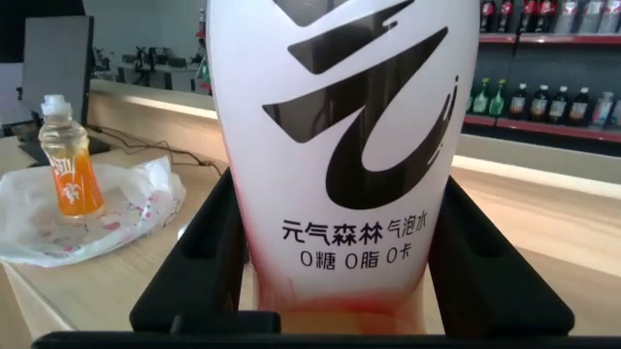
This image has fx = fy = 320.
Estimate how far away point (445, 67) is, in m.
0.063
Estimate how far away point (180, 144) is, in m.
1.005
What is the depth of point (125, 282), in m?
0.462
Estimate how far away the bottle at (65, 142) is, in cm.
57.2
